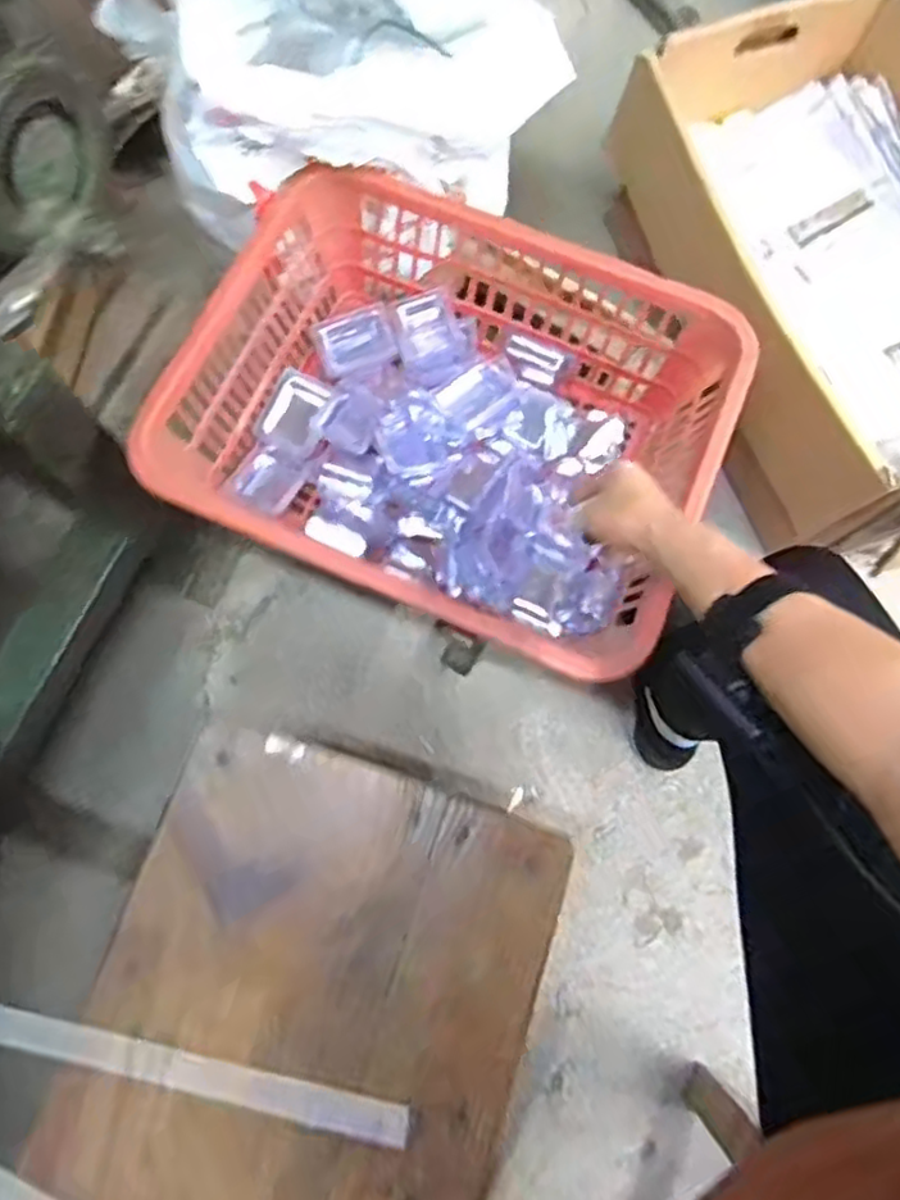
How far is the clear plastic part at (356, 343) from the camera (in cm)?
86.1
